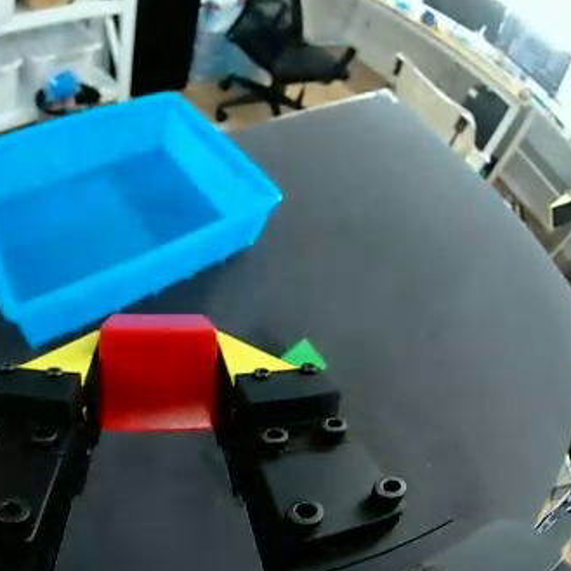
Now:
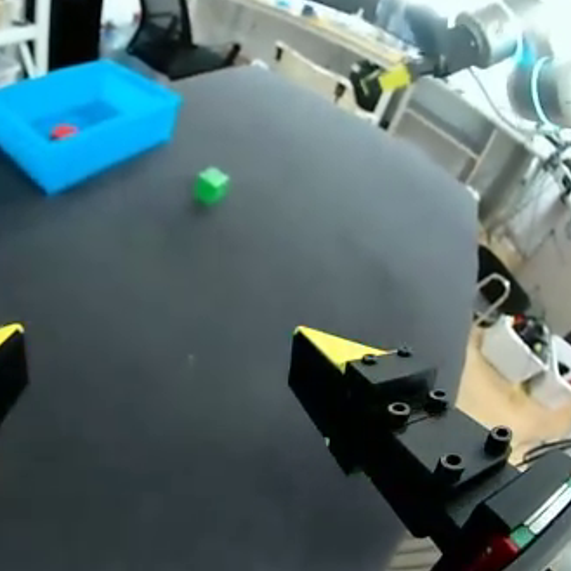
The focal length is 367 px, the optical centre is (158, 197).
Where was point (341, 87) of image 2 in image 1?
[462, 122]
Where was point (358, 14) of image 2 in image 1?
[480, 32]
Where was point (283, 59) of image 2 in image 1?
[402, 75]
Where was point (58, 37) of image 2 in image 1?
[146, 15]
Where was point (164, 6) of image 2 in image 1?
out of view
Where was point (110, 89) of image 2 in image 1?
[177, 136]
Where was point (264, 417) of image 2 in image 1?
out of view
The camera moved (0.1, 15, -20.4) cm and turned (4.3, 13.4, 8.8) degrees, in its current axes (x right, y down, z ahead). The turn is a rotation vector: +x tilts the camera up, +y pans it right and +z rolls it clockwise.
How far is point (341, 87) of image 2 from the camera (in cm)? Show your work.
Match in image 1: (462, 122)
Lens distortion: too large to triangulate
Depth ≈ 148.1 cm
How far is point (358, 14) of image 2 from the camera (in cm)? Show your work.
Match in image 1: (480, 32)
Lens distortion: too large to triangulate
Depth ≈ 239.4 cm
